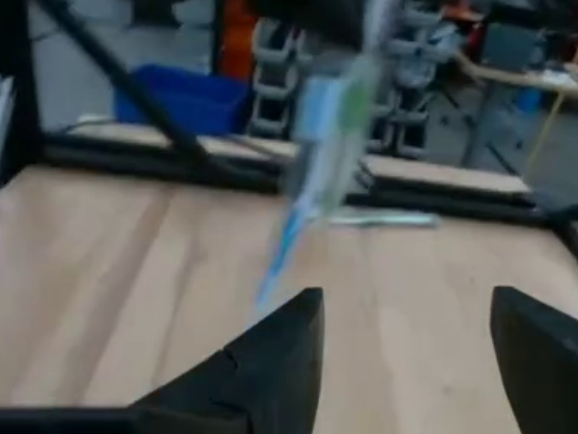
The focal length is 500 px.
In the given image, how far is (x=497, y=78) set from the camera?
2.06 metres

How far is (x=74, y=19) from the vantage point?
22.57 inches

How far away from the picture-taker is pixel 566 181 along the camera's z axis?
121.22 inches

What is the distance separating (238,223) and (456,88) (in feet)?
11.64

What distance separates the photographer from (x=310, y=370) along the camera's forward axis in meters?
0.09

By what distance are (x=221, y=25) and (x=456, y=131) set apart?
5.992 ft

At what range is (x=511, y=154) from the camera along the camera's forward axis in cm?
331.7

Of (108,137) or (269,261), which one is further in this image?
(108,137)

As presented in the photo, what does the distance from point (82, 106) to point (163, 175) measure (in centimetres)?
242.8

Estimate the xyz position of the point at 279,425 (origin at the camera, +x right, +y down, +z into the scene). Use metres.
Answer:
(-0.001, 0.029, 0.070)

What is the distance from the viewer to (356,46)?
20.4 centimetres

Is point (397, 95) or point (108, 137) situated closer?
point (108, 137)

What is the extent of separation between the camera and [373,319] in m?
0.48

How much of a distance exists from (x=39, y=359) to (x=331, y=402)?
0.23 metres

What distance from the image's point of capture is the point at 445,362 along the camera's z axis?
0.44m

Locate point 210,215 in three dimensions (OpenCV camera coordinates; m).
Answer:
(-0.091, -0.002, 0.612)

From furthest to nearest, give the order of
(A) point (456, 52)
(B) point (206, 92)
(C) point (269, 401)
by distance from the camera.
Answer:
(B) point (206, 92) > (A) point (456, 52) > (C) point (269, 401)

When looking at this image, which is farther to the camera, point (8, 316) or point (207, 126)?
point (207, 126)

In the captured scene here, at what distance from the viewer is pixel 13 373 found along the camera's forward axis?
391mm

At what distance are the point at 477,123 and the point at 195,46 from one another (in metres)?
1.55

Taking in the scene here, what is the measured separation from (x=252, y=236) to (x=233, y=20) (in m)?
2.16

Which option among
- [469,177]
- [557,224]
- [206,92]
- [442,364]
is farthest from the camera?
[206,92]

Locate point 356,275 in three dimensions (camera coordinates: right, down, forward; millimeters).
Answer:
(76, 64, 541)
